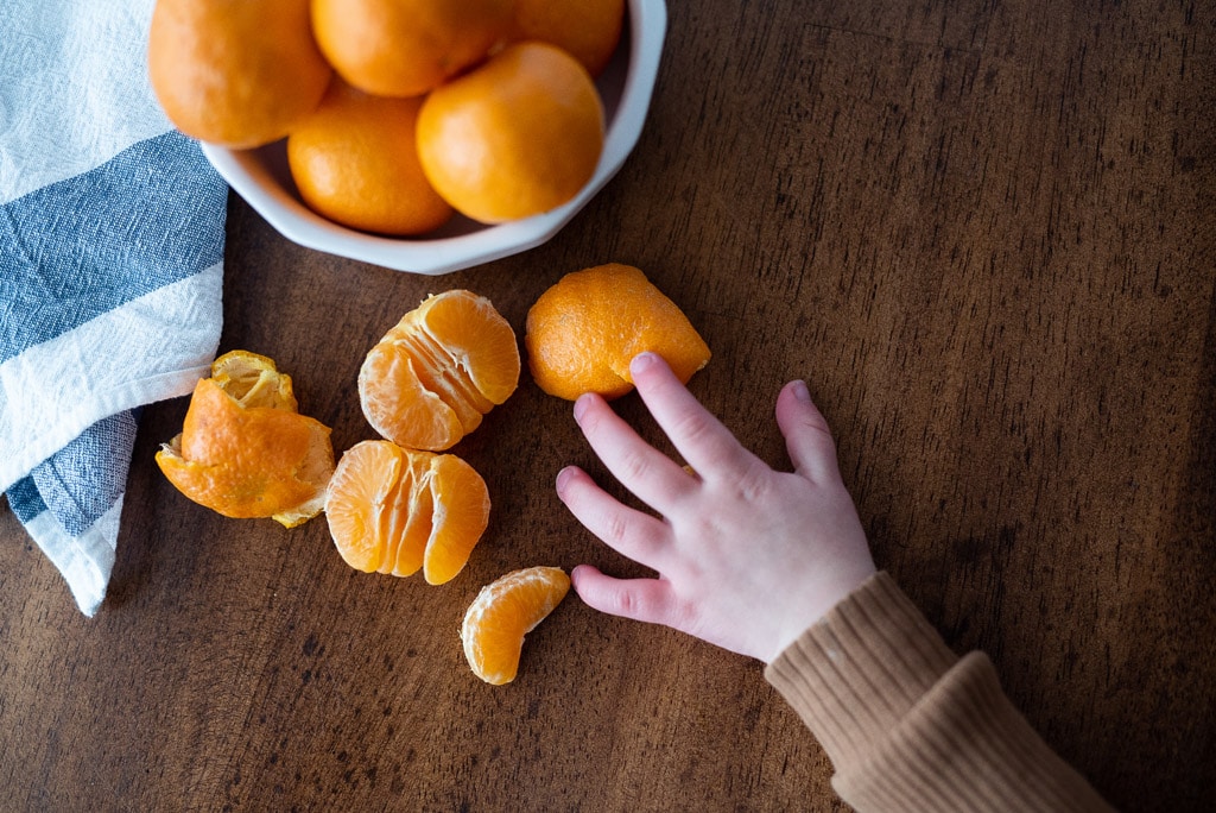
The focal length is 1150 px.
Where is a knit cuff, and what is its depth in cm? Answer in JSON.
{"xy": [860, 667], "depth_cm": 37.4}
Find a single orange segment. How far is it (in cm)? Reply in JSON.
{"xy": [508, 619], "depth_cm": 39.4}
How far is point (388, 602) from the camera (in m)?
0.413
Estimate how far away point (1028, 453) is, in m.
0.411
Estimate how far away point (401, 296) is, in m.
0.422
